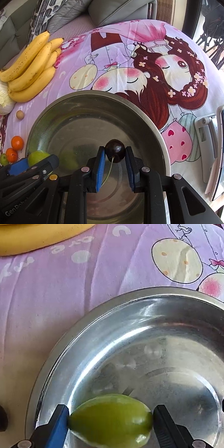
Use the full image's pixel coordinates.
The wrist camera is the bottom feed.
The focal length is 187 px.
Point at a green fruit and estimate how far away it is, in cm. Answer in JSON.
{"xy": [112, 426], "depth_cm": 9.7}
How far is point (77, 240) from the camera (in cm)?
16.6
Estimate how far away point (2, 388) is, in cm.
14.5
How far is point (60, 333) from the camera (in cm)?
15.1
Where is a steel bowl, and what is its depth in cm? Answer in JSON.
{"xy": [171, 310], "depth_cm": 14.4}
